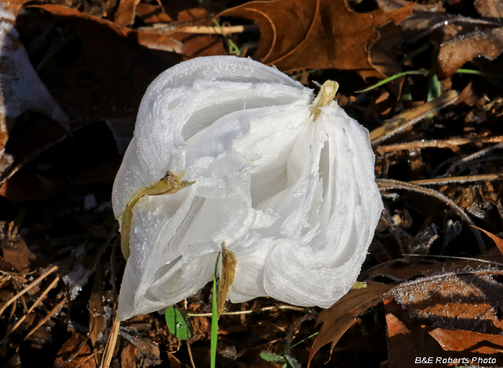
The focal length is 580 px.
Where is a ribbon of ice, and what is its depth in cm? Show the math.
Location: (243, 188)
Opposite edges: (114, 182), (380, 197)
Span in the image = sqrt((380 - 114)**2 + (197 - 182)**2) = 266 px
Physical span ~ 8.1 cm
Depth = focal length * physical span / span in the image = 580 * 8.1 / 266 = 17.7 cm
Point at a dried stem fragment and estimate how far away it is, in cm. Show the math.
Location: (148, 190)
Opposite edges: (121, 249), (182, 172)
Span in the image = sqrt((182 - 121)**2 + (249 - 172)**2) = 98 px
Physical span ~ 2.9 cm
Depth = focal length * physical span / span in the image = 580 * 2.9 / 98 = 17.2 cm
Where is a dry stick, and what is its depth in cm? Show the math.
Location: (251, 311)
Opposite edges: (188, 315), (306, 309)
Span in the image = sqrt((306 - 188)**2 + (315 - 309)**2) = 118 px
Physical span ~ 4.4 cm
Depth = focal length * physical span / span in the image = 580 * 4.4 / 118 = 21.6 cm
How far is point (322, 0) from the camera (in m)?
0.229
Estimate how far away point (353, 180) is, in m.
0.178
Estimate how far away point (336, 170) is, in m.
0.179
